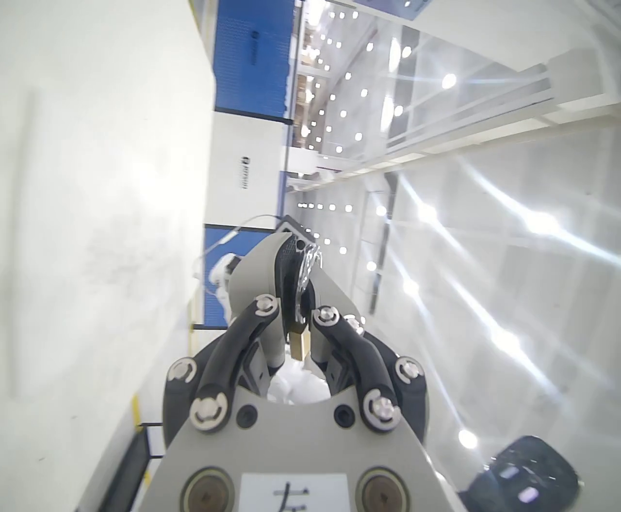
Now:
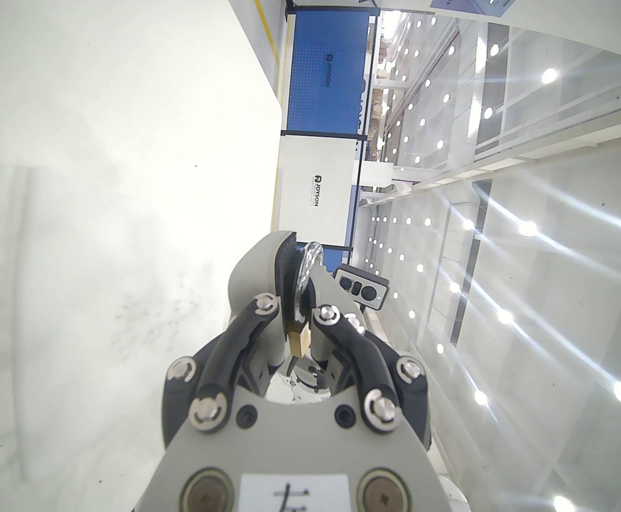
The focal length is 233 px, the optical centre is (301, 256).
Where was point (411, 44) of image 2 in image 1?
[334, 34]
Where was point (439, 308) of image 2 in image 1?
[359, 285]
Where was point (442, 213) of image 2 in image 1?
[360, 200]
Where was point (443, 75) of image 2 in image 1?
[362, 70]
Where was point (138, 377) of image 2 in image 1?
[100, 316]
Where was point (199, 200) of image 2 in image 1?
[147, 152]
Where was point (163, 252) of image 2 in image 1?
[118, 195]
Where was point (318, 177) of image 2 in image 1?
[246, 159]
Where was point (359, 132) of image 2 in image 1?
[285, 116]
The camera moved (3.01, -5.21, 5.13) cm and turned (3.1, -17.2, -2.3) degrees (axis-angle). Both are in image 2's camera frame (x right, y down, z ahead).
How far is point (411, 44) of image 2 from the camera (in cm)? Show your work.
In image 1: (334, 34)
Lens distortion: too large to triangulate
Estimated depth: about 473.7 cm
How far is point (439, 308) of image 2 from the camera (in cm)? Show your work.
In image 1: (359, 285)
Lens distortion: small
Corrected for the turn = (359, 285) rotated by (-3.1, 17.2, 2.3) degrees = (441, 307)
Shift in x = 441 - 439 = 2 px, too small to triangulate
Estimated depth: about 502.0 cm
